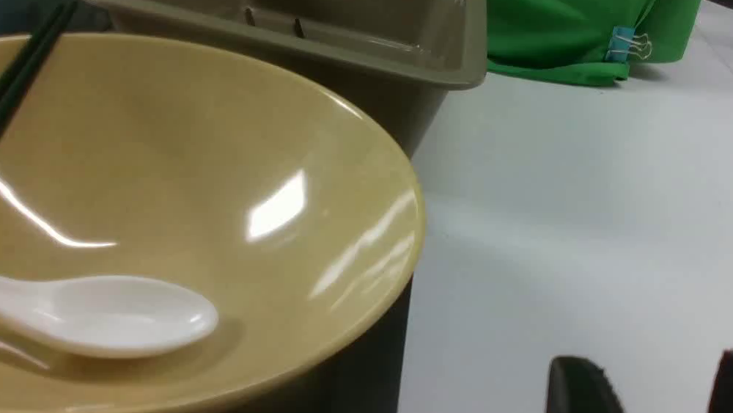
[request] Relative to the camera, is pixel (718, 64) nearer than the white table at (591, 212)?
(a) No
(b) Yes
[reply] a
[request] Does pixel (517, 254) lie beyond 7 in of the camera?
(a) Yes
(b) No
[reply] a
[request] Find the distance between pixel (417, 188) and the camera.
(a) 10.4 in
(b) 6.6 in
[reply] a
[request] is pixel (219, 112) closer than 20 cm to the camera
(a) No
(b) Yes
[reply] a
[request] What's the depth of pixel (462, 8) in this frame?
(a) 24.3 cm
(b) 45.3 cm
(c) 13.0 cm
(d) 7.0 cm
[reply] b
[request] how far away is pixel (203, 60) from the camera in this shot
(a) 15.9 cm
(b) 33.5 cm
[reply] b
